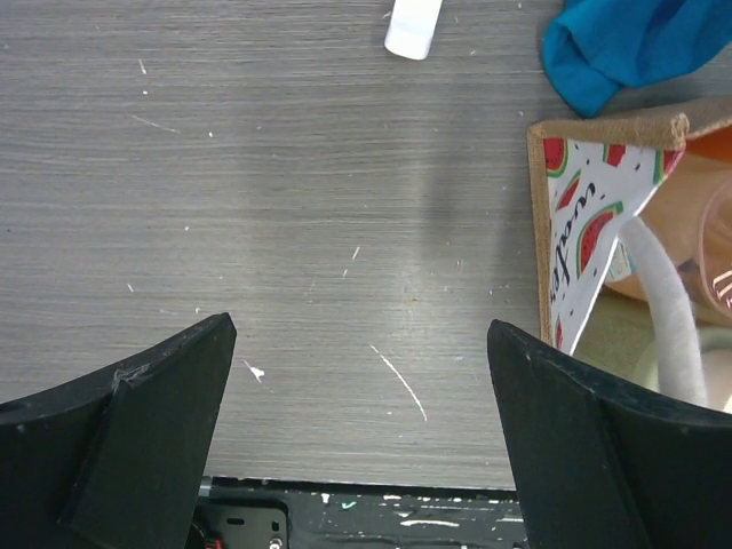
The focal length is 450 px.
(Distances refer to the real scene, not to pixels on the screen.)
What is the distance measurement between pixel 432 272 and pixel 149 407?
0.27 m

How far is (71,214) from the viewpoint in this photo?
0.34 meters

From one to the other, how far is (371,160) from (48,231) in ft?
0.85

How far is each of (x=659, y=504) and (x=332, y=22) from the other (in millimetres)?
327

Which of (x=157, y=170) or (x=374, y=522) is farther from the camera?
(x=374, y=522)

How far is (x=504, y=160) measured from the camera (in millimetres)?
322

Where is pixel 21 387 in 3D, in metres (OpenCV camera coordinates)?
(-0.295, 0.095, 0.379)

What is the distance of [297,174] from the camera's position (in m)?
0.33

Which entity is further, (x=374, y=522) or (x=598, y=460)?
(x=374, y=522)

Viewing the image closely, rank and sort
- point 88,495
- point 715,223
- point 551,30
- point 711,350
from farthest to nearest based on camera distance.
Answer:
1. point 551,30
2. point 711,350
3. point 715,223
4. point 88,495

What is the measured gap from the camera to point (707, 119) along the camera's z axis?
0.18m

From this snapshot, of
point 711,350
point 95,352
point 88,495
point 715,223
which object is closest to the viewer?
point 88,495

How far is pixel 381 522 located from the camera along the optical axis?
388mm

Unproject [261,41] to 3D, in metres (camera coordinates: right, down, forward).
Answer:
(-0.074, -0.165, 0.313)

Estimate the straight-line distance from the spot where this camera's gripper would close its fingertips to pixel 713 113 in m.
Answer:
0.17

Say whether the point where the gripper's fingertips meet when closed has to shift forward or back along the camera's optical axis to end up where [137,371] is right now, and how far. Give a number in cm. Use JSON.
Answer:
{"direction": "back", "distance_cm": 5.5}

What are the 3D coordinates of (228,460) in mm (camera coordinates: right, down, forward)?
(-119, 158, 384)

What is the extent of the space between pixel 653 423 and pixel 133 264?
366mm

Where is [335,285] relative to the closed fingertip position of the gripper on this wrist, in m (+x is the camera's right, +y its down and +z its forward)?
(-0.021, -0.010, 0.197)

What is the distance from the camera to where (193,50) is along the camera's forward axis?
1.038ft

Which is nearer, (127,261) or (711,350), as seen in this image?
(711,350)

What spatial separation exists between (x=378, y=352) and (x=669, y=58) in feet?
0.94

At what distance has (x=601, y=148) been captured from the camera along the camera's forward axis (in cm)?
23.8

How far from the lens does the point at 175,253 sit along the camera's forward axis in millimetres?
348

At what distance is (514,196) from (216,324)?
256 millimetres

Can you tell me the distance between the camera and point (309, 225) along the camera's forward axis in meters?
0.34

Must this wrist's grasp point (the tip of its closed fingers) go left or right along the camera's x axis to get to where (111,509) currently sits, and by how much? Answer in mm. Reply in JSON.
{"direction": "left", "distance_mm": 43}
